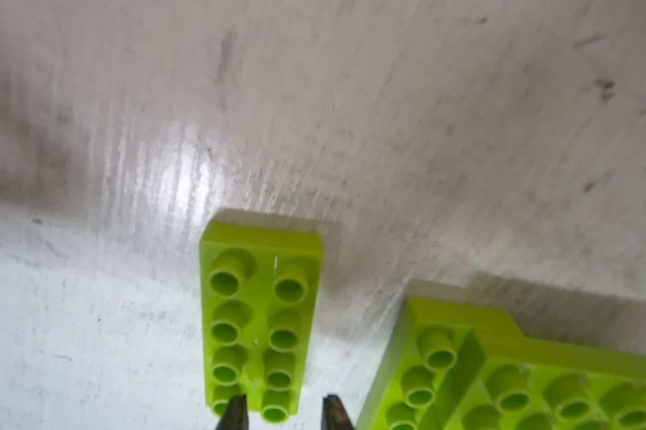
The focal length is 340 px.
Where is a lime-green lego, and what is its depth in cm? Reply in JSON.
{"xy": [257, 265], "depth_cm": 8.7}
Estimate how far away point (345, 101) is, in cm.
7.8
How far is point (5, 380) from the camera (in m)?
0.123
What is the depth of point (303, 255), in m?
0.085
